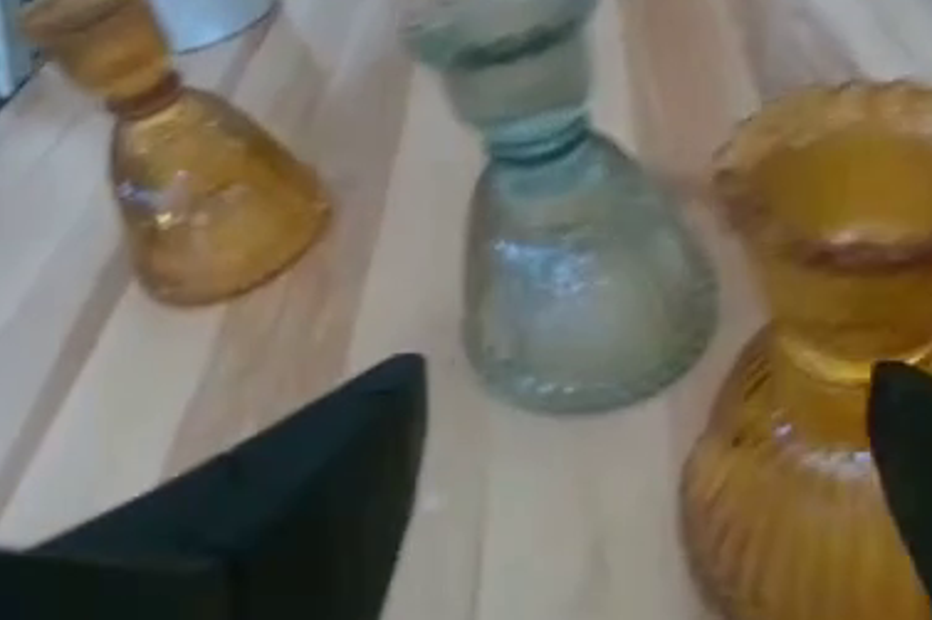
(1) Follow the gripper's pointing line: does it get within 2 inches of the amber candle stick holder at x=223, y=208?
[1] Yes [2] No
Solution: [2]
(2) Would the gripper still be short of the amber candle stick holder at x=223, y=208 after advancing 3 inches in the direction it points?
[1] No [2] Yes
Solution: [2]
